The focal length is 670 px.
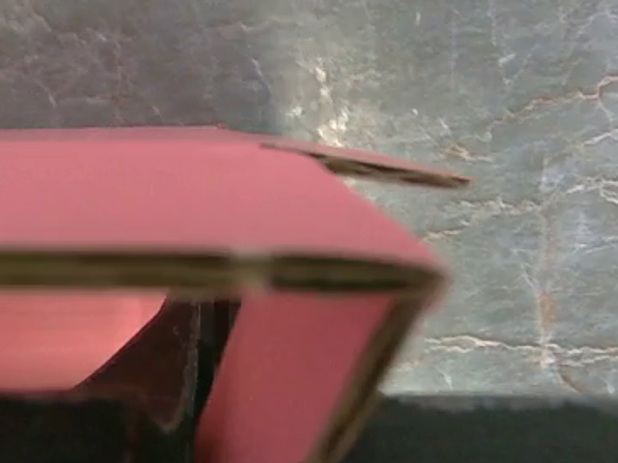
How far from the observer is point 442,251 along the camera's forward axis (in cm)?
16.2

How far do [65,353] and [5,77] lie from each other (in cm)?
6.5

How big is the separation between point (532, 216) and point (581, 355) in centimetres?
4.0

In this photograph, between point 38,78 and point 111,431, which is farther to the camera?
point 38,78

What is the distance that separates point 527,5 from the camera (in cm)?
14.6

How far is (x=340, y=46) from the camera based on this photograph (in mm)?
143

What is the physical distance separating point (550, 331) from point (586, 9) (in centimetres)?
7.7

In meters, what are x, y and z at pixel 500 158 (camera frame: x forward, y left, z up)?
(0.157, -0.043, 0.017)

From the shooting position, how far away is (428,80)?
0.487ft

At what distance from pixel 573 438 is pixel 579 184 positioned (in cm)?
13.7

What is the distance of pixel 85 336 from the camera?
152 mm

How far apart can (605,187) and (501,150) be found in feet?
0.089

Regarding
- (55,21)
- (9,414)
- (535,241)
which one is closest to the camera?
(9,414)

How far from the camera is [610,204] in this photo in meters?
0.164

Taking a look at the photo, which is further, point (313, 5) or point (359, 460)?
point (313, 5)

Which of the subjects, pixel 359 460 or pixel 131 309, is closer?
pixel 359 460

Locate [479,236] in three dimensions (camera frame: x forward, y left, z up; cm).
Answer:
(16.2, -4.0, -0.1)

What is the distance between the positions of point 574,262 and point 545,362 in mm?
27

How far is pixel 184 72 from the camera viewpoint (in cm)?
14.0

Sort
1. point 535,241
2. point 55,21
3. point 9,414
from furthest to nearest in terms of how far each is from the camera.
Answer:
point 535,241
point 55,21
point 9,414

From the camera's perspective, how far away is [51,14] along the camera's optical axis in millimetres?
132

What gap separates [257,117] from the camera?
0.477 ft

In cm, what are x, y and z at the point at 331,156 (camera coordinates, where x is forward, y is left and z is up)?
(15.0, -0.5, 1.7)
